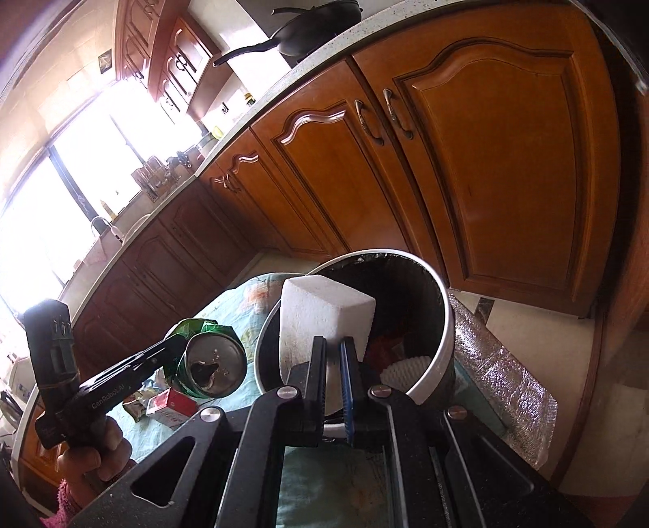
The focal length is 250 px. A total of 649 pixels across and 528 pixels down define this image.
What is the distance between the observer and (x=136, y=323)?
4.051 ft

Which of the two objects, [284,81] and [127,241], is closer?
[284,81]

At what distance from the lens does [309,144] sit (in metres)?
0.594

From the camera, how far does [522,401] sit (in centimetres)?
28.0

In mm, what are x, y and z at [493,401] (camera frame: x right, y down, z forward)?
(273, 205, 315)

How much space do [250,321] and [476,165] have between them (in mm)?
476

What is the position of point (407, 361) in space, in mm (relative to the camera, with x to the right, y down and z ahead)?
(83, 88, 247)

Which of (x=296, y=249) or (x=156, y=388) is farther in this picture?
(x=296, y=249)

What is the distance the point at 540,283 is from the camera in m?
0.450

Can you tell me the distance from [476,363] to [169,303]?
5.331 ft

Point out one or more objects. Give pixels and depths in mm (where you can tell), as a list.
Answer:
- trash bin (440,345)
- white foam block (325,321): 98 mm

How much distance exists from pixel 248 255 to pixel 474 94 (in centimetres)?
158.9

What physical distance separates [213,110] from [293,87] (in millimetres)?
1648

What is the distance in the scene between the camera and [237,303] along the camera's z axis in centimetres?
41.2

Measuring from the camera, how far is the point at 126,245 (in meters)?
1.130

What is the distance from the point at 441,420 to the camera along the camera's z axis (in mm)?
63

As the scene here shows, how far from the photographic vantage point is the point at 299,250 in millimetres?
1237

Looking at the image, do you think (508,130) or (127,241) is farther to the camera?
(127,241)
